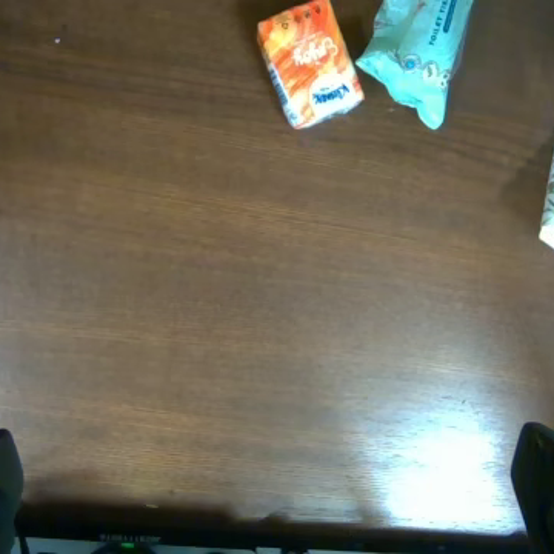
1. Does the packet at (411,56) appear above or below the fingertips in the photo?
above
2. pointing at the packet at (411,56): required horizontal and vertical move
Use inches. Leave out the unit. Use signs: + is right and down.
[+3.7, -2.3]
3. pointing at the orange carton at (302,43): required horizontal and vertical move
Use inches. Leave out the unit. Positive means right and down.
[+0.9, -2.6]
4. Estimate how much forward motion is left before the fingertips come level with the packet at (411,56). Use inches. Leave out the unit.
11.7
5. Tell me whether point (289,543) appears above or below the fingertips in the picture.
below
